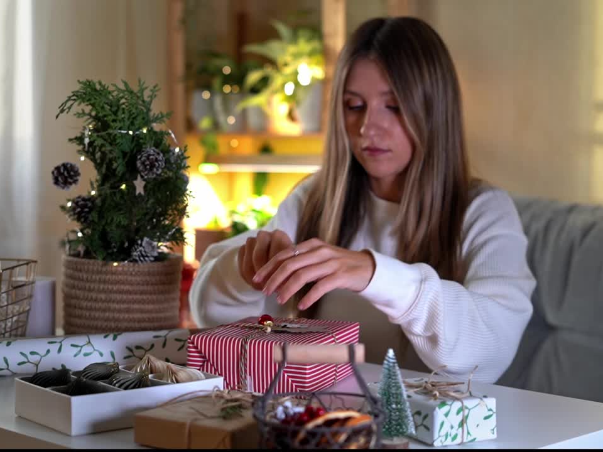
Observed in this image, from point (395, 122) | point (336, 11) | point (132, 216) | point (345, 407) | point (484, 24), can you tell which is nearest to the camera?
point (345, 407)

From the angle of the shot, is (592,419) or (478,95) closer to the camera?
(592,419)

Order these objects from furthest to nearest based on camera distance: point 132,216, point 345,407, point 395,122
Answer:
point 395,122
point 132,216
point 345,407

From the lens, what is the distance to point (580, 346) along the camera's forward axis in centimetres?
171

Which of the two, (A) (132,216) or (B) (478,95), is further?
(B) (478,95)

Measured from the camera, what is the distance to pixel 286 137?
3006mm

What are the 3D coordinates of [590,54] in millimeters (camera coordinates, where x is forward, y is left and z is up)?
(2091, -688, 409)

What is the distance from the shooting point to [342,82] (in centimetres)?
163

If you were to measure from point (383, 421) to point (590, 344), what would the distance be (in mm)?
1055

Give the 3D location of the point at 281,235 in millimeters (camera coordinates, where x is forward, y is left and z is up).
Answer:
(1244, 28, -13)

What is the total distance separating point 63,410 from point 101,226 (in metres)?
0.55

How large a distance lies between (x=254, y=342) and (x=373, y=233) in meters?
0.79

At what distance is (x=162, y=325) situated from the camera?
4.28 ft

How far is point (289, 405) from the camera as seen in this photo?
704mm

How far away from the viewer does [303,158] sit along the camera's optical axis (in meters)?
2.91

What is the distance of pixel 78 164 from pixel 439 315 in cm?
148

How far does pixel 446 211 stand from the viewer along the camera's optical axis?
5.26 feet

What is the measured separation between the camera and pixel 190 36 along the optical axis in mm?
3153

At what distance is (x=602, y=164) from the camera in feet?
6.76

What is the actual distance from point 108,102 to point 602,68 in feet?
4.15

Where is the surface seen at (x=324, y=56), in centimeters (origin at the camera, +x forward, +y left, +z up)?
(287, -7, 55)

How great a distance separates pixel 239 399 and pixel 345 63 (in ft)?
3.19

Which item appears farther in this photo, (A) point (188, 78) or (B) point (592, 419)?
(A) point (188, 78)
